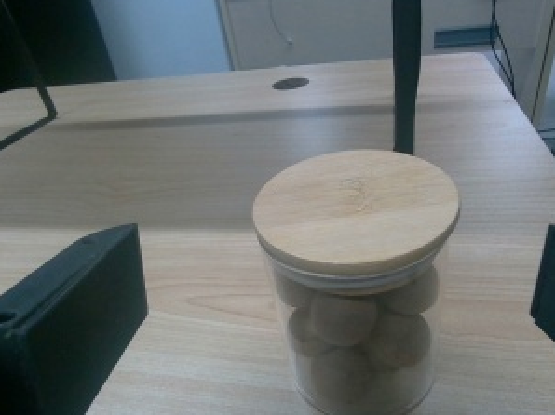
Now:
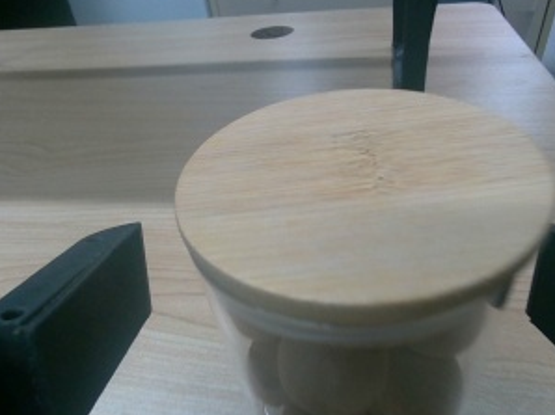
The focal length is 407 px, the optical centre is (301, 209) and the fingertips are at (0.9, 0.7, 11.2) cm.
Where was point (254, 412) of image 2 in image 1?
[293, 367]
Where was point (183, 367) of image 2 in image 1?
[237, 344]
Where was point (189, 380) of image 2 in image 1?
[242, 352]
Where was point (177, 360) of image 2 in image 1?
[233, 339]
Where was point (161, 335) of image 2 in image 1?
[218, 324]
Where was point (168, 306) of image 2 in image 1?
[222, 303]
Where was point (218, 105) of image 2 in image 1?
[248, 148]
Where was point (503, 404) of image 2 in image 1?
[466, 363]
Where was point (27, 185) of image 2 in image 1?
[99, 216]
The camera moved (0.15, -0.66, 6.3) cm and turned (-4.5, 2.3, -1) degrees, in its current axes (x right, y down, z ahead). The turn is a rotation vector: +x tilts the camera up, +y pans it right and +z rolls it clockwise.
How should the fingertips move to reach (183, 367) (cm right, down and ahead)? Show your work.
Match in image 1: (237, 344)
Lens distortion: small
Corrected for the turn = (237, 344) rotated by (4.5, -2.3, 1) degrees = (220, 309)
Parallax in y = 309 - 367 = -58 px
Pixels from centre = 309 - 209 = 100 px
Depth = (focal length * move down - pixels from centre * move ahead) / parallax = (407 * (-0.66) - 100 * 6.3) / (-58) = (-268.62 - 630) / (-58) = -898.62 / (-58) = 15.5 cm
Right of the camera = (x - centre x) * depth / focal length = (183 - 301) * 15.5 / 407 = -4.5 cm
Down from the camera = (y - centre y) * depth / focal length = (367 - 209) * 15.5 / 407 = 6.0 cm
Offset = (right, down, depth) - fingertips = (-4.5, 6.0, 15.5) - (0.9, 0.7, 11.2) = (-5.4, 5.3, 4.3) cm
Is that point where the fingertips would close? no
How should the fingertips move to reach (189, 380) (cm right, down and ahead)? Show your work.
Match in image 1: (242, 352)
Lens distortion: small
Corrected for the turn = (242, 352) rotated by (4.5, -2.3, 1) degrees = (225, 317)
Parallax in y = 317 - 380 = -63 px
Pixels from centre = 317 - 209 = 108 px
Depth = (focal length * move down - pixels from centre * move ahead) / parallax = (407 * (-0.66) - 108 * 6.3) / (-63) = (-268.62 - 680.4) / (-63) = -949.02 / (-63) = 15.1 cm
Right of the camera = (x - centre x) * depth / focal length = (189 - 301) * 15.1 / 407 = -4.2 cm
Down from the camera = (y - centre y) * depth / focal length = (380 - 209) * 15.1 / 407 = 6.3 cm
Offset = (right, down, depth) - fingertips = (-4.2, 6.3, 15.1) - (0.9, 0.7, 11.2) = (-5.1, 5.6, 3.9) cm
Is that point where the fingertips would close? no
